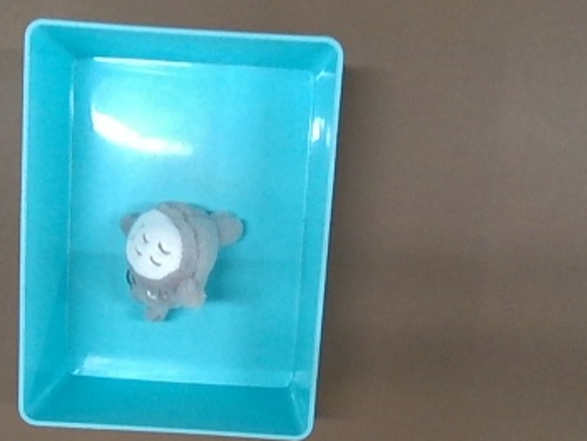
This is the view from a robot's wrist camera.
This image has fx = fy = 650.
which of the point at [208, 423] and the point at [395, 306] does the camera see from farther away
The point at [395, 306]

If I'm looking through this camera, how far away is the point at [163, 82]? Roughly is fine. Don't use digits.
Five hundred ninety-four millimetres

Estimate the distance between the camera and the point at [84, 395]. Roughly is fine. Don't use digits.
Five hundred sixty-six millimetres

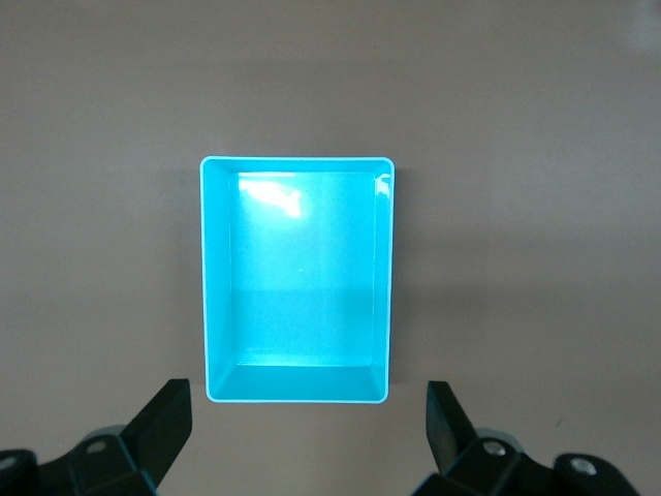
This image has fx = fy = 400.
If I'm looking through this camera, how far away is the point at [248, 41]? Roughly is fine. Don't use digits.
Five hundred seventy-six millimetres

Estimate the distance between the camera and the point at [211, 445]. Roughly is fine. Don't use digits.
Six hundred forty-eight millimetres

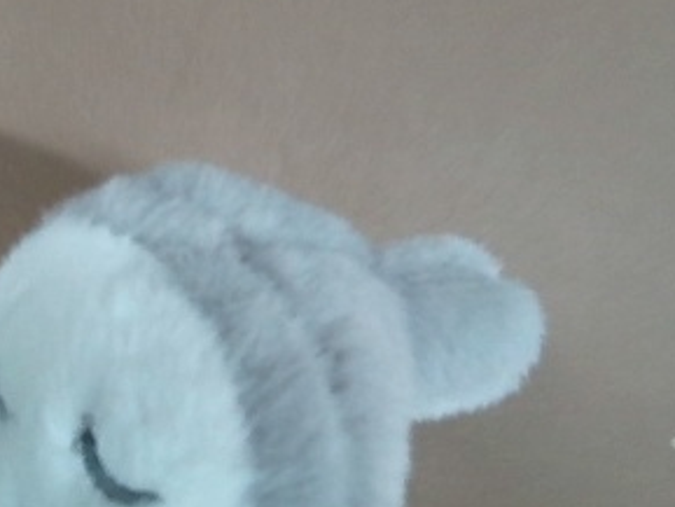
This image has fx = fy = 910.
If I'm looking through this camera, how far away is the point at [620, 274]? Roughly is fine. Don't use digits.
Two hundred seventy-three millimetres

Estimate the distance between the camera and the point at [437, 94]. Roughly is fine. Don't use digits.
Two hundred forty-three millimetres

